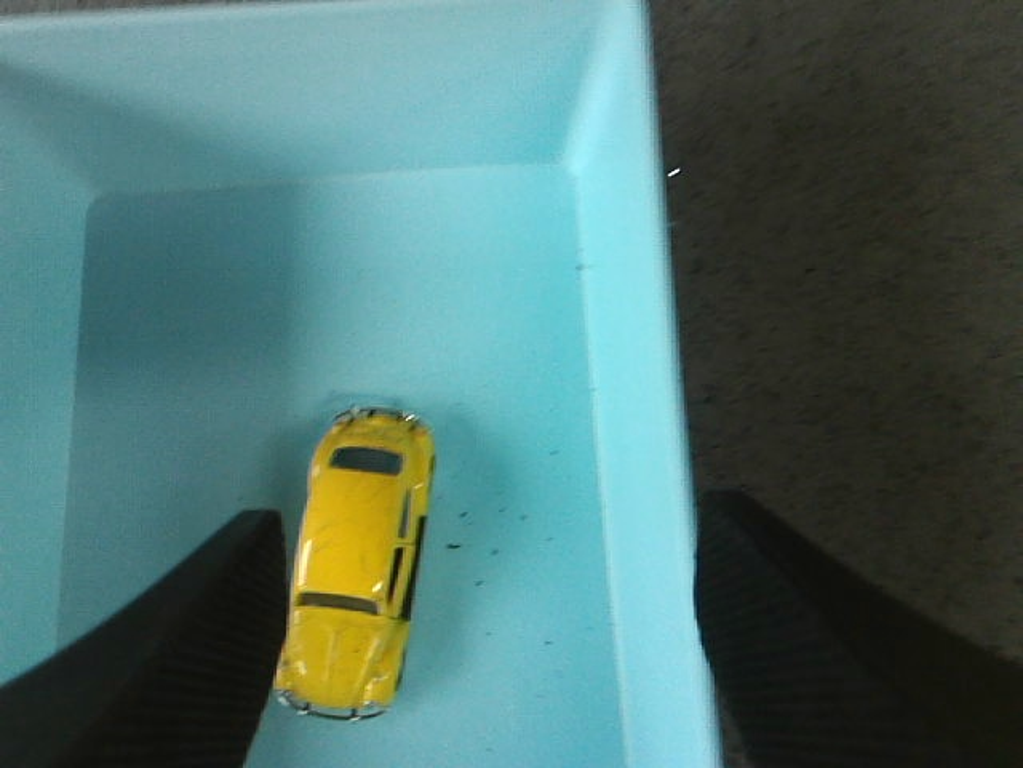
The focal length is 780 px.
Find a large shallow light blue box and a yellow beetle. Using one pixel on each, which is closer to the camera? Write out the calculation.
Large shallow light blue box: at (282, 215), depth ≈ 35.0 cm
Yellow beetle: at (371, 472), depth ≈ 29.1 cm
Comparison: 29.1 < 35.0
Closer to the camera: yellow beetle
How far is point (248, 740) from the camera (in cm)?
9.7
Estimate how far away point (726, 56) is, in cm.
37.5
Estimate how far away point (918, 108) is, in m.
0.369
